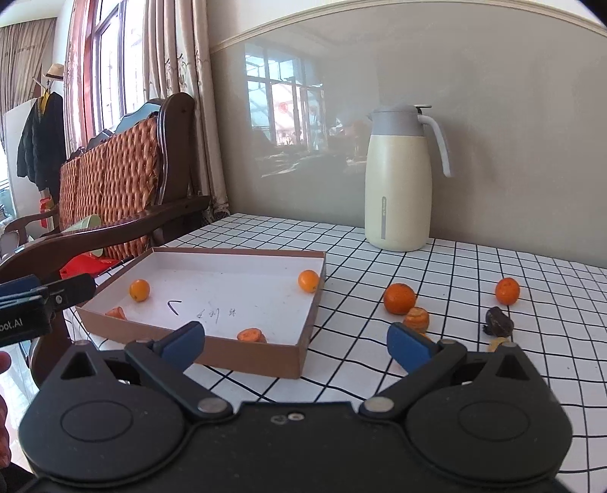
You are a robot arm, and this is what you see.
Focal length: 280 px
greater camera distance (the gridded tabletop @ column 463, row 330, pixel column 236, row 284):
Pixel column 236, row 284
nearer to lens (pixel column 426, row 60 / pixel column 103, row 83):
Pixel column 426, row 60
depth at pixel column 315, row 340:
0.315 metres
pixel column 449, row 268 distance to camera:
0.437 metres
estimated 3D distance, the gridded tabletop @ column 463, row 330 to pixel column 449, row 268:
0.168 metres
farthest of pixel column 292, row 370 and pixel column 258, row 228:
Pixel column 258, row 228
